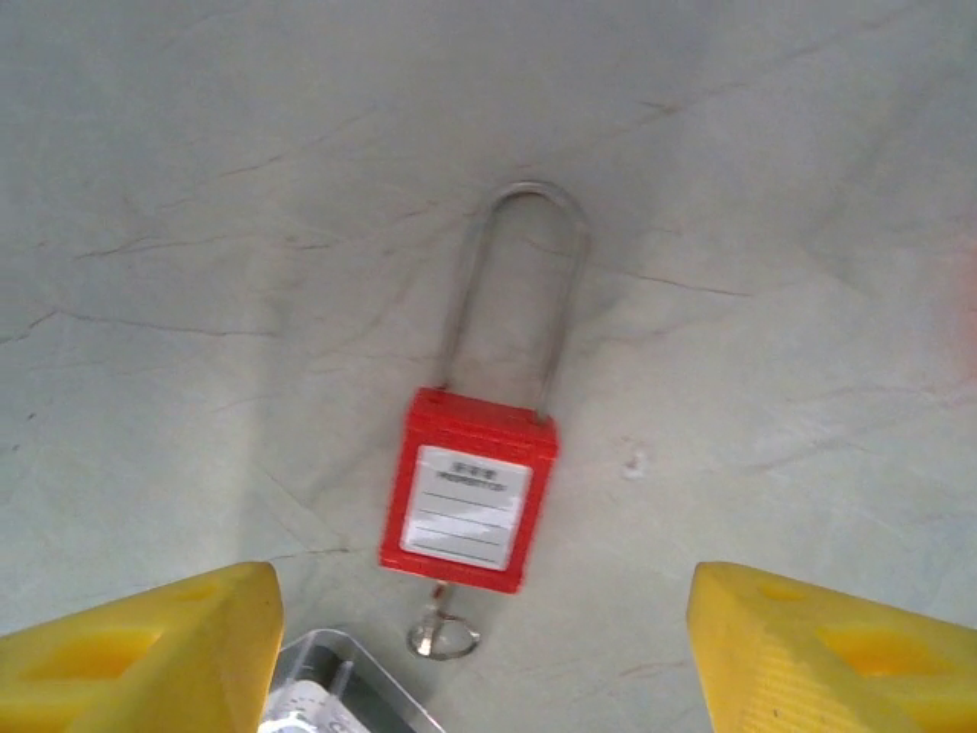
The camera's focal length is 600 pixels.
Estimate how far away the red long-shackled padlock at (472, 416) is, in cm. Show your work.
Physical size: about 3.7 cm
Edges: (412, 405), (555, 433)
Size in the image = sqrt((555 - 412)^2 + (433 - 405)^2) = 146 px
Depth = focal length * physical size / size in the image = 600 * 3.7 / 146 = 15.2 cm
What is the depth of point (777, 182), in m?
0.146
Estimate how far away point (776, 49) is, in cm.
13.8
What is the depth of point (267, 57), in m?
0.142
